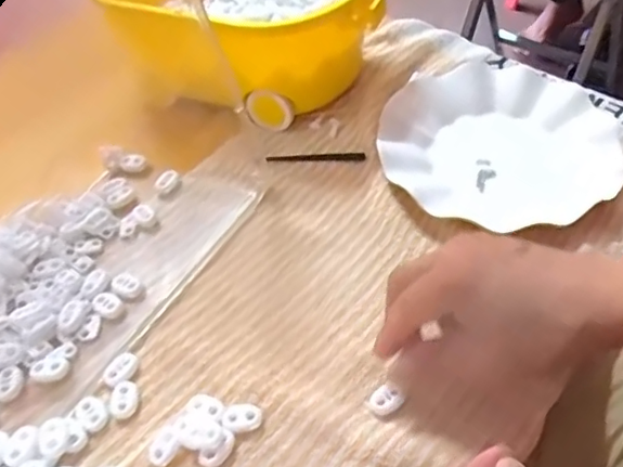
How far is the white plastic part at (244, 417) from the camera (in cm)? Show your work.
Opposite edges: (221, 418), (262, 418)
Actual size ≈ 2.4 cm
Apparent size = 262 − 221 = 41 px
Focal length ≈ 630 px
Distance = focal length × actual size ÷ apparent size = 630 × 2.4 ÷ 41 = 36.9 cm
